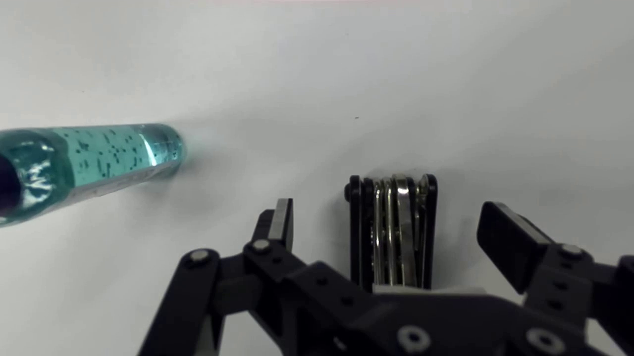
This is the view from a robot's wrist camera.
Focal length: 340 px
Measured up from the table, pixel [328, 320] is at 4.7 inches.
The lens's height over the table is 7.6 inches.
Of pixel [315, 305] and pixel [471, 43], pixel [471, 43] is lower.
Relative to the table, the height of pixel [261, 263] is 3.6 inches.
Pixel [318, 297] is 4.5 inches above the table.
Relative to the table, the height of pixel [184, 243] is 0.0 inches.
